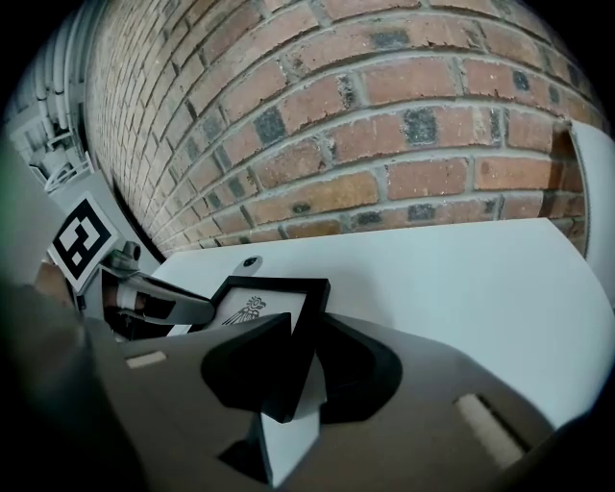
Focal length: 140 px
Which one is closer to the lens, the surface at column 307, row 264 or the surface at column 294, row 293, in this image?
surface at column 294, row 293

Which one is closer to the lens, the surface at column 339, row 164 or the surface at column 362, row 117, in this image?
surface at column 362, row 117

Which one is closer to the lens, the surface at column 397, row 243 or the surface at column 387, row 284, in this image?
surface at column 387, row 284

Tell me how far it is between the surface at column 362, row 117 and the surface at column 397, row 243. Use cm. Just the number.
14.8

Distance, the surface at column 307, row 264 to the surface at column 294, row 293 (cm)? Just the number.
5.3

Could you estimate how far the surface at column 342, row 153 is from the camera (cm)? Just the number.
15.8

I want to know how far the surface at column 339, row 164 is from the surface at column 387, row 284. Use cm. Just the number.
15.0

